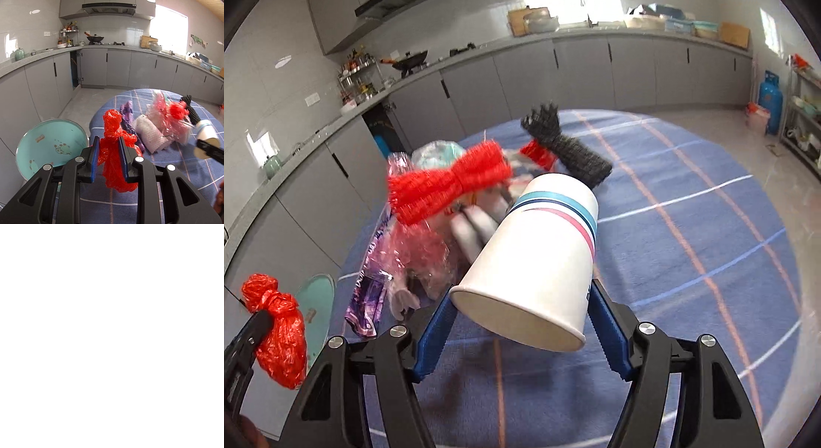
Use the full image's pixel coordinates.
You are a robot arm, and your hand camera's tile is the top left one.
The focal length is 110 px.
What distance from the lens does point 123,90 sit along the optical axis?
1.885m

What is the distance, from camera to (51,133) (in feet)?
1.066

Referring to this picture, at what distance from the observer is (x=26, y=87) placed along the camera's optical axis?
547 millimetres

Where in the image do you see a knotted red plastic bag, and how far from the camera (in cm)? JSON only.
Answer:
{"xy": [113, 124], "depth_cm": 11.1}

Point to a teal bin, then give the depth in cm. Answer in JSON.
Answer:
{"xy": [51, 143], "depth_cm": 34.1}

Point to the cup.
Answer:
(208, 132)

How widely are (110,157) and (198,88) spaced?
2.474 m

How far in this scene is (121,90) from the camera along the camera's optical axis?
187.5cm

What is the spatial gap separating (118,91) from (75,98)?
731 mm

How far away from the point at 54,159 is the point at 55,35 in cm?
203.9

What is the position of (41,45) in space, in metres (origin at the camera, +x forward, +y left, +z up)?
(1.111, 1.060, 1.023)

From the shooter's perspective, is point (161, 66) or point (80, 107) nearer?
point (80, 107)

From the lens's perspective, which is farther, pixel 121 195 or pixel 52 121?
pixel 52 121

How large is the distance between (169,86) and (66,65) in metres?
1.741

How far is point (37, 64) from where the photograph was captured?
2.005 ft

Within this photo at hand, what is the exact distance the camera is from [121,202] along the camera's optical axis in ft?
0.435

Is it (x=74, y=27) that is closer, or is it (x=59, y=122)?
(x=59, y=122)

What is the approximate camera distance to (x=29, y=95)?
0.596 meters

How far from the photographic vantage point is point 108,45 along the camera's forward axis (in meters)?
1.422

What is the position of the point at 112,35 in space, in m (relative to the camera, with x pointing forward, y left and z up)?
(1.737, -0.028, 1.538)
